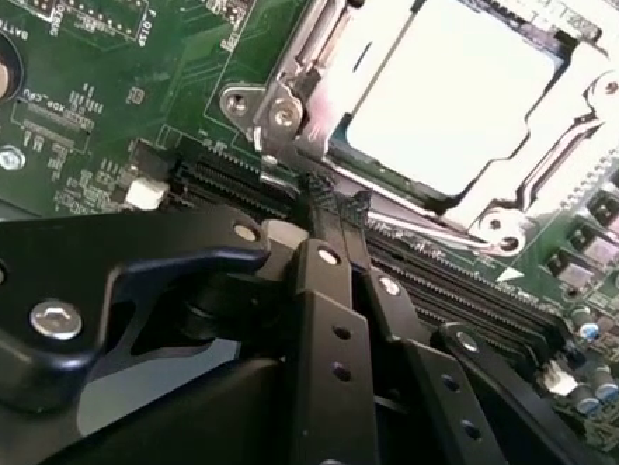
Please tell me whether the cpu cover near column 320, row 41 or the surface at column 13, row 298 is farther from the camera.
A) the surface at column 13, row 298
B) the cpu cover near column 320, row 41
B

The surface at column 192, row 107 — depth?
A) 93 cm
B) 15 cm
C) 51 cm
D) 28 cm
B

How much depth separates the surface at column 278, row 354 from the surface at column 190, row 79?
A) 6 cm
B) 10 cm
C) 17 cm
A

What's the range from the camera to the surface at column 260, row 54?
A) 15 cm
B) 8 cm
A

distance from camera to the surface at column 240, row 453?
A) 13 cm
B) 7 cm
B

The surface at column 204, row 344 closer than 20 cm to the lens?
A) Yes
B) No
A

Estimate the true distance between the surface at column 13, row 298 and the surface at column 204, row 344.
A) 10 cm
B) 4 cm
B

